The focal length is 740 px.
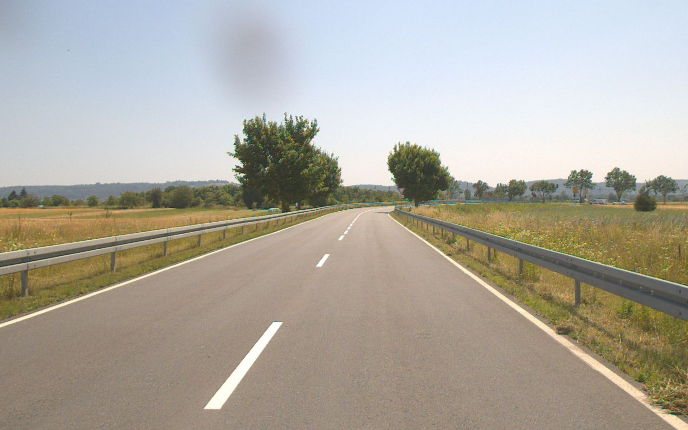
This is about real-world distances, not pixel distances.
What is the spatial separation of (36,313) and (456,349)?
5.94m

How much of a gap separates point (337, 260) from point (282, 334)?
10.3 m

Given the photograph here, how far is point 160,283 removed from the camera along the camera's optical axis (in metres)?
14.1

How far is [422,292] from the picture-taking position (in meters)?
12.5

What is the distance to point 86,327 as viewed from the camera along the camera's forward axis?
9.25 m

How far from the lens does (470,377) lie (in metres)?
6.46

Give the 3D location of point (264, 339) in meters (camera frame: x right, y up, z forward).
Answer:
(-0.87, -1.31, 8.31)

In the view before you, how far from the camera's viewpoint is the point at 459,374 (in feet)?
21.9

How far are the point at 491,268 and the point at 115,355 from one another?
1006 cm

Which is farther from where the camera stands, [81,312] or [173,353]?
[81,312]

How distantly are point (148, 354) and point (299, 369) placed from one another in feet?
5.80

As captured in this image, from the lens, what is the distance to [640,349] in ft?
24.2

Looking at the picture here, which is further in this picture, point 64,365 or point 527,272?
point 527,272

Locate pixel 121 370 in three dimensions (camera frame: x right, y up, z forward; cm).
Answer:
(-202, -135, 693)

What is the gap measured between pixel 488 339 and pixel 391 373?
1.98 metres

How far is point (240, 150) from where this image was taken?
72.4 metres

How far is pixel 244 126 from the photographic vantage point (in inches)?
2866

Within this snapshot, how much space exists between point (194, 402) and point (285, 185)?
6693 cm

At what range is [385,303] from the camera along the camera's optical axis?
442 inches

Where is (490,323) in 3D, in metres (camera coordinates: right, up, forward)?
(1.86, -1.31, 9.37)

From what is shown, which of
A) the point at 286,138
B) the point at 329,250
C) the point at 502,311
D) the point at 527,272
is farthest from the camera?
the point at 286,138

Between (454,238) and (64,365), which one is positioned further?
(454,238)

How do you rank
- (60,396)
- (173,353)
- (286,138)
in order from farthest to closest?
1. (286,138)
2. (173,353)
3. (60,396)
